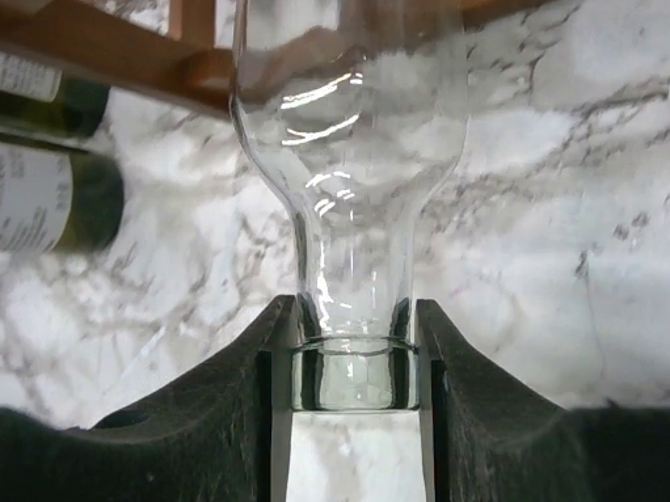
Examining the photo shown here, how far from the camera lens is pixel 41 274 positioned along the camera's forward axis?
1.555 feet

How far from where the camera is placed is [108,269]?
40.4cm

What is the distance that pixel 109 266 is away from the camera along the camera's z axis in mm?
402

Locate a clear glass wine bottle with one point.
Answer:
[354,182]

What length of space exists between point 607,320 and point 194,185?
0.801 feet

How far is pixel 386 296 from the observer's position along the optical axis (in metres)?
0.14

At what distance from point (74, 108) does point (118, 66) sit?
171 mm

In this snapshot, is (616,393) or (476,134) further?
(476,134)

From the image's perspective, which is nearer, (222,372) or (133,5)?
(222,372)

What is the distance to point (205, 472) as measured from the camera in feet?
0.23

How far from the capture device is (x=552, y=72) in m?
0.20

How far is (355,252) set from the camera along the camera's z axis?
0.14 m

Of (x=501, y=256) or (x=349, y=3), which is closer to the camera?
(x=349, y=3)

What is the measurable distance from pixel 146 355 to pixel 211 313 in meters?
0.07

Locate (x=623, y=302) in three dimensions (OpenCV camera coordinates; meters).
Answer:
(0.095, 0.017, 0.180)

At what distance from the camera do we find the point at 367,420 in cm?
24.7

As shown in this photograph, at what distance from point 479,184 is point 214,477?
0.17m

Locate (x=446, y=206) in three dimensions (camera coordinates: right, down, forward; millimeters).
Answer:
(45, -18, 228)
